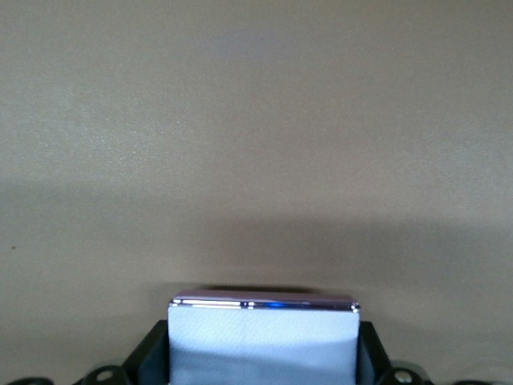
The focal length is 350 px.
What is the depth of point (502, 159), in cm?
16.7
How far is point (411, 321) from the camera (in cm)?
16.8
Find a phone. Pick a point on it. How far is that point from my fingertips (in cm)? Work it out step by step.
Where the fingertips would meet: pixel (268, 334), depth: about 16.4 cm
Phone: pixel (257, 357), depth: about 13.6 cm
Forward = object depth - fingertip depth = 13.6 - 16.4 = -2.8 cm
Right of the fingertips: about -0.2 cm
Down from the fingertips: about -0.1 cm
Distance = sqrt(forward^2 + right^2 + down^2) = sqrt((-2.8)^2 + (-0.2)^2 + (-0.1)^2) = 2.8 cm
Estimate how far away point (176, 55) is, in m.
0.154
